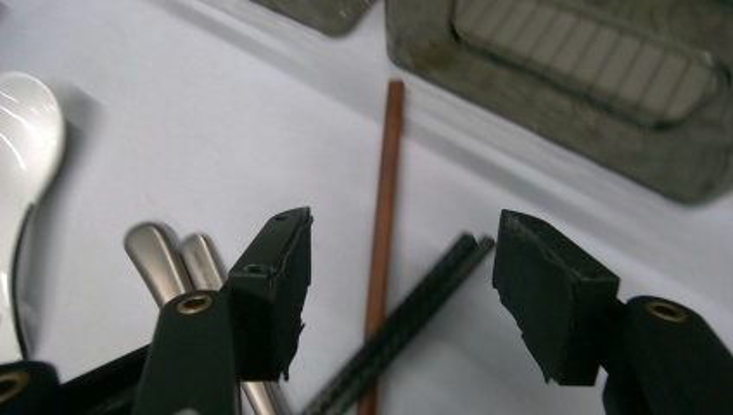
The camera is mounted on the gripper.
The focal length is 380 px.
Q: is the camera less than 9 centimetres away from the surface at (x=253, y=89)
Yes or no?
A: No
Q: So how far away from us is the brown chopstick seen at (x=382, y=234) in this picture? Answer in centimetres.
A: Roughly 15.0 centimetres
Q: How far back from the lens is the surface at (x=94, y=135)? Answer in centimetres.
A: Roughly 19.0 centimetres
Q: which is deeper the surface at (x=208, y=139) or the surface at (x=516, y=184)
A: The surface at (x=208, y=139)
Q: Give me the range from the camera to the surface at (x=331, y=28). Answer in centimetres.
A: Roughly 19.0 centimetres
Q: I need the actual distance from the brown chopstick seen at (x=382, y=234) to the surface at (x=57, y=249), not the on-screen one. Answer in centimetres.
A: Roughly 14.8 centimetres
Q: How much distance separates the camera from the surface at (x=57, y=249)? Answer in centimetres.
A: Roughly 16.9 centimetres
